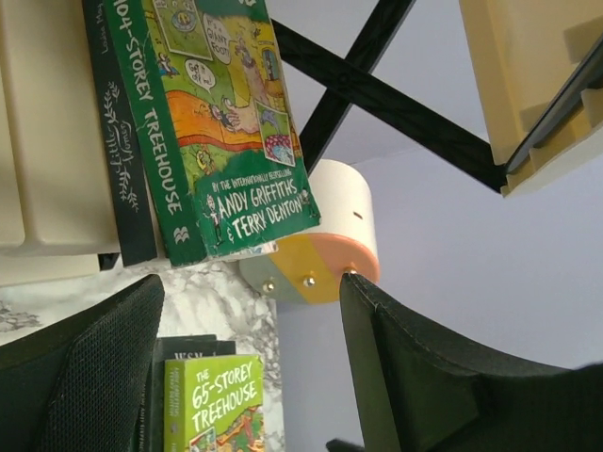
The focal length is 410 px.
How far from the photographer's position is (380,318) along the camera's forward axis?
0.332 feet

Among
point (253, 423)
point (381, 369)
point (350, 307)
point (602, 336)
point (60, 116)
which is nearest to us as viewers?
point (381, 369)

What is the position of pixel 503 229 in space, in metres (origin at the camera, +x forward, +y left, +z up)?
(0.810, -0.385, -0.007)

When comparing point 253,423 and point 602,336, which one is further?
point 602,336

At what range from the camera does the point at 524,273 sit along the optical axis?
77.7cm

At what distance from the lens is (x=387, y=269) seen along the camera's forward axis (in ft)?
2.879

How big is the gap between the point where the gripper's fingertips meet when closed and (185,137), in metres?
0.075

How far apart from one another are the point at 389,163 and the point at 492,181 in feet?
2.091

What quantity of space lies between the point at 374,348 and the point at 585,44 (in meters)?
0.103

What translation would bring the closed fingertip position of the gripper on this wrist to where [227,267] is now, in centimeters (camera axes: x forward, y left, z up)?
(58.1, 11.6, -5.5)

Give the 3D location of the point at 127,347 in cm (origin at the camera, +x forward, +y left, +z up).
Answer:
(10.4, 4.6, -3.2)

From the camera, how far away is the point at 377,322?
10.2cm

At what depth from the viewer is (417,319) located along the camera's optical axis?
10.2 cm

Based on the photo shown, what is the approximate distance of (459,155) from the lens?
1.068ft

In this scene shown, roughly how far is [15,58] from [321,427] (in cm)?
84.7

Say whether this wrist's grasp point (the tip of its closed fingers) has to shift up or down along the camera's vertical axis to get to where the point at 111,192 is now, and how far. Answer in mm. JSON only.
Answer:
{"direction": "up", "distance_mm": 36}

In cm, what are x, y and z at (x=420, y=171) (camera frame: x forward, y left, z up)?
(90.6, -25.5, 11.7)

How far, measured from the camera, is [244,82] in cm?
23.8

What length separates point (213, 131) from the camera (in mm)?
199

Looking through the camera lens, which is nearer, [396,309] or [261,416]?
[396,309]

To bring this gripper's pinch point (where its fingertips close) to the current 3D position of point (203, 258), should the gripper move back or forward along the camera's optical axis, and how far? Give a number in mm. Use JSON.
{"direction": "forward", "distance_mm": 26}

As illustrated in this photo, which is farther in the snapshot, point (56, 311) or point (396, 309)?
point (56, 311)

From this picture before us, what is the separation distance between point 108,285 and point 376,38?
0.389m

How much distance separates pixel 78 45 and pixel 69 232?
3.79 inches

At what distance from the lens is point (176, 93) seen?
0.180 m

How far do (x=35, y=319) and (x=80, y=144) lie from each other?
28.1 cm

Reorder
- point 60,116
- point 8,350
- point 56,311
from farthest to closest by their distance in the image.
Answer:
point 56,311 > point 60,116 > point 8,350
